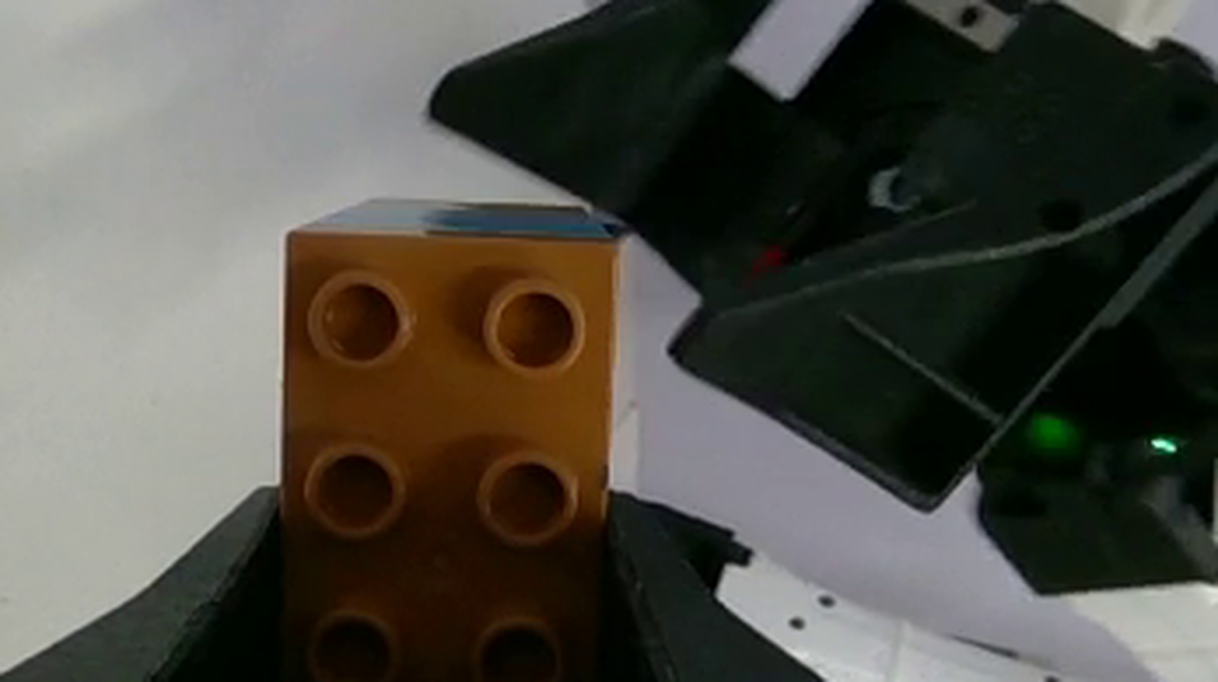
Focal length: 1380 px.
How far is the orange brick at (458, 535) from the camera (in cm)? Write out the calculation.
Physical size ≈ 2.9 cm
Endpoints: (284, 529), (599, 540)
Size in the image = √((599 - 284)² + (540 - 529)²) = 315 px
Depth = focal length × physical size / size in the image = 1380 × 2.9 / 315 = 12.7 cm
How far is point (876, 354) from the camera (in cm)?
26.1
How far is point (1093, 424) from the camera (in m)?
0.37
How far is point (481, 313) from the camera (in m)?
0.13
